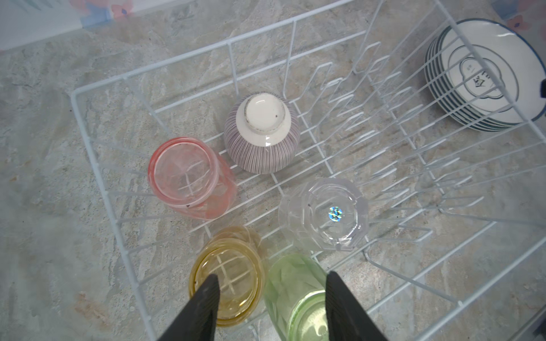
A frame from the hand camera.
Need the left-right offset of the pink tumbler wrt the fingertips. Don't use digits.
left seven centimetres
Need the left-right offset of the dish rack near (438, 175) wrt the fingertips. Don't use digits.
right thirty centimetres
how far to the bowl near (262, 128) from gripper tips in each direction
Don't use digits.
left zero centimetres, up three centimetres, forward sixteen centimetres
